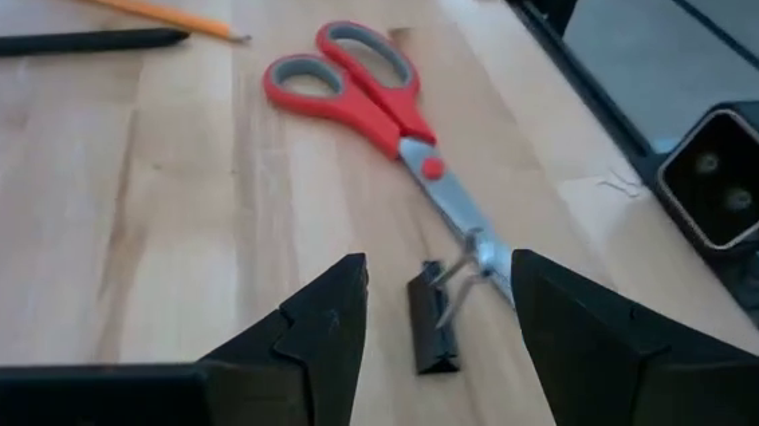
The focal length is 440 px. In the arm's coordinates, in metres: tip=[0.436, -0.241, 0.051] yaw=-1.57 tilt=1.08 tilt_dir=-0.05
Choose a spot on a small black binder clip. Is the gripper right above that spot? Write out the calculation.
Small black binder clip: at (435, 323)
Spot straight below the gripper: (413, 343)
Gap right in the picture ~ 0.007 m
Gap up in the picture ~ 0.005 m
Picture right, in the arm's axes = (cos(yaw), sin(yaw)) = (cos(-1.57), sin(-1.57)) = (0.001, -1.000)
Picture up, in the arm's axes = (-sin(yaw), cos(yaw)) = (1.000, 0.001)
Move = gap right * picture right + gap up * picture up = 0.007 * (0.001, -1.000) + 0.005 * (1.000, 0.001) = (0.005, -0.007) m
Goal = tip + move = (0.436, -0.241) + (0.005, -0.007) = (0.441, -0.248) m
Length of the move = sqrt(0.005**2 + (-0.007)**2) = 0.009 m
Lined up (within 0.02 m)? 0.009 < 0.02, so yes
